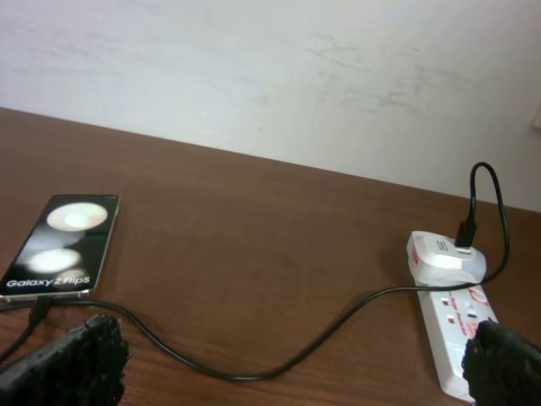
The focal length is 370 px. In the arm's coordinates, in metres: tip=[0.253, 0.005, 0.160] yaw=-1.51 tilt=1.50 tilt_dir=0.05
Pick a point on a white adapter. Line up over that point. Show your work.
White adapter: pixel (444, 265)
Where the gripper would land: below the picture
Error right in the picture ≈ 0.159 m
Error up in the picture ≈ 0.213 m
Picture right, in the arm's axes = (cos(yaw), sin(yaw)) = (cos(-1.51), sin(-1.51)) = (0.061, -0.998)
Picture up, in the arm's axes = (-sin(yaw), cos(yaw)) = (0.998, 0.061)
Move = error right · picture right + error up · picture up = 0.159 · (0.061, -0.998) + 0.213 · (0.998, 0.061) = (0.222, -0.146) m
Target = tip + move = (0.253, 0.005) + (0.222, -0.146) = (0.475, -0.141) m
Distance to move = √(0.222² + (-0.146)²) = 0.266 m
Lined up before the move (within 0.02 m)? 0.266 ≥ 0.02, so no
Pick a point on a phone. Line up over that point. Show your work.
Phone: pixel (56, 265)
Where the gripper would land: below the picture
Error right in the picture ≈ -0.192 m
Error up in the picture ≈ 0.185 m
Picture right, in the arm's axes = (cos(yaw), sin(yaw)) = (cos(-1.51), sin(-1.51)) = (0.061, -0.998)
Picture up, in the arm's axes = (-sin(yaw), cos(yaw)) = (0.998, 0.061)
Move = error right · picture right + error up · picture up = -0.192 · (0.061, -0.998) + 0.185 · (0.998, 0.061) = (0.173, 0.203) m
Target = tip + move = (0.253, 0.005) + (0.173, 0.203) = (0.426, 0.208) m
Distance to move = √(0.173² + 0.203²) = 0.267 m
Lined up before the move (within 0.02 m)? 0.267 ≥ 0.02, so no
